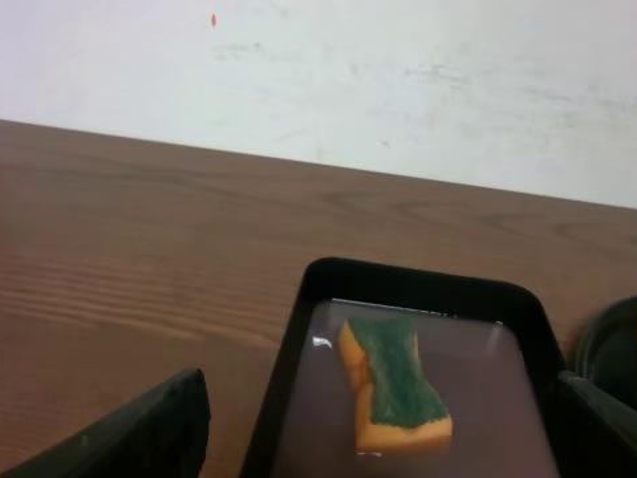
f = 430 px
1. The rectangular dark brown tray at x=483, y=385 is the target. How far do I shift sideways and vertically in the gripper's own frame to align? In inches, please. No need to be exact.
right: 3 / down: 6
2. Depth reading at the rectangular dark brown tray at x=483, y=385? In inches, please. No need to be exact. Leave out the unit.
12
